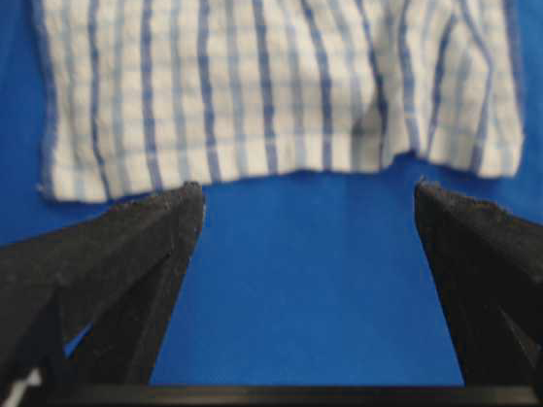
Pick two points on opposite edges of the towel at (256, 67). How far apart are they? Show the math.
Actual size ≈ 23.8 cm
Edges: (50, 75), (511, 58)
Size in pixels = √((511 − 50)² + (75 − 58)²) = 461 px
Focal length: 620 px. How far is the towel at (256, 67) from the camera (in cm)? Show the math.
Depth = focal length × actual size / size in pixels = 620 × 23.8 / 461 = 32.0 cm
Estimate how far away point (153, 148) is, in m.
0.306
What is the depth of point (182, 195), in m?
0.150
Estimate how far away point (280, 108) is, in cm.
30.8
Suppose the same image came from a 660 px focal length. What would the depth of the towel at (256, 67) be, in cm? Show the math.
Depth = focal length × actual size / size in pixels = 660 × 23.8 / 461 = 34.1 cm
